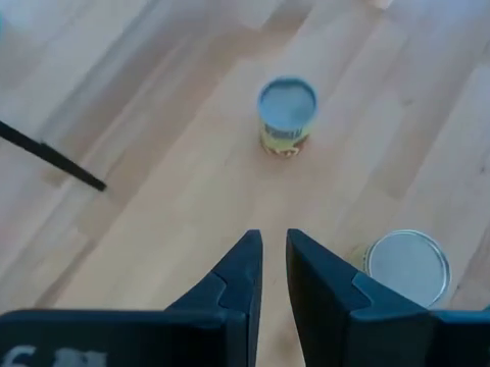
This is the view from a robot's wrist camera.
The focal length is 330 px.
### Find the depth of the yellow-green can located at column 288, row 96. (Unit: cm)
It's about 35.8 centimetres away.

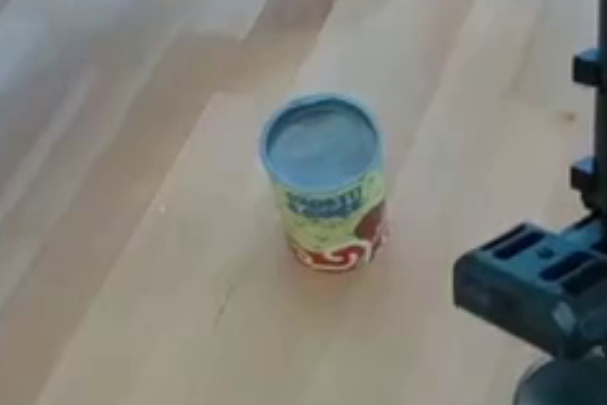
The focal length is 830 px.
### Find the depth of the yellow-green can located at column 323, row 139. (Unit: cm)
It's about 44.1 centimetres away.

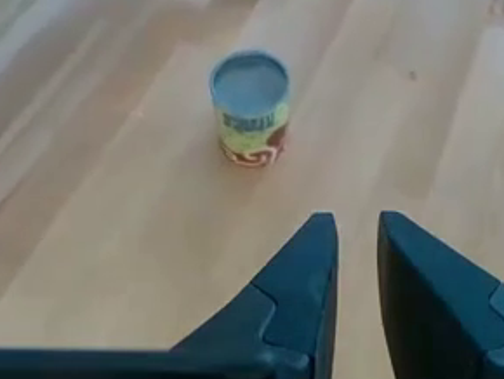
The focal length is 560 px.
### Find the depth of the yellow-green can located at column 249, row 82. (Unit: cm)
It's about 45.5 centimetres away.

